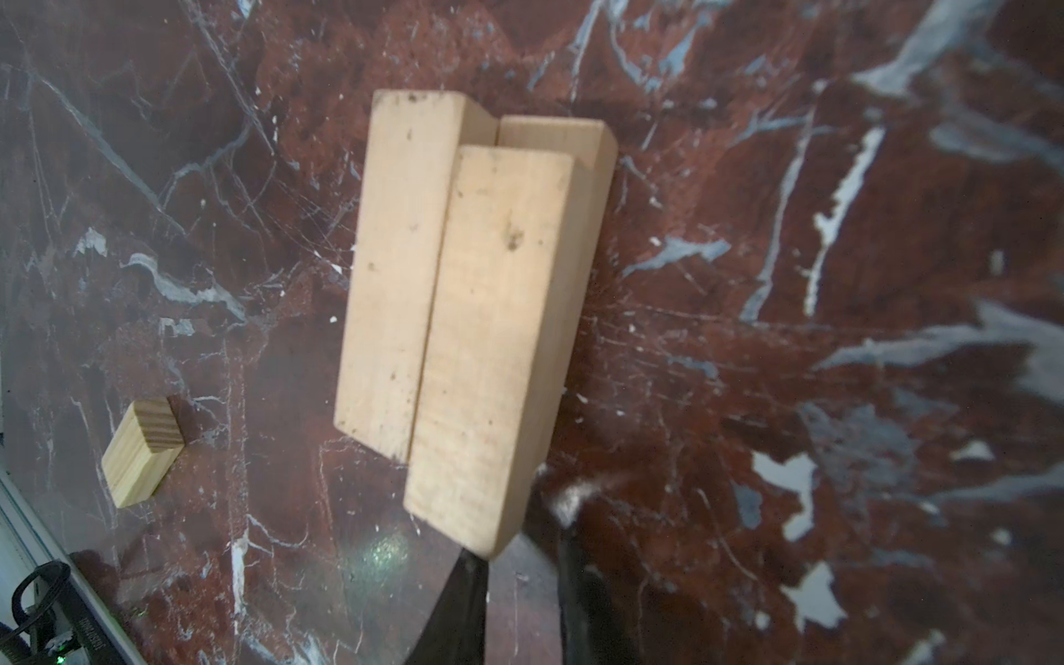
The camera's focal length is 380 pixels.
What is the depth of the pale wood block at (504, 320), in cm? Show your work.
Actual size ≈ 7.5 cm
Edges: (465, 547), (535, 150)
Size in the image = √((535 − 465)² + (547 − 150)²) = 403 px
Distance from the camera = focal length × actual size ÷ size in the image = 380 × 7.5 ÷ 403 = 7.1 cm
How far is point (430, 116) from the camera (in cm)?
7.6
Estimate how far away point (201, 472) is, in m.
0.188
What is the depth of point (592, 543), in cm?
9.7
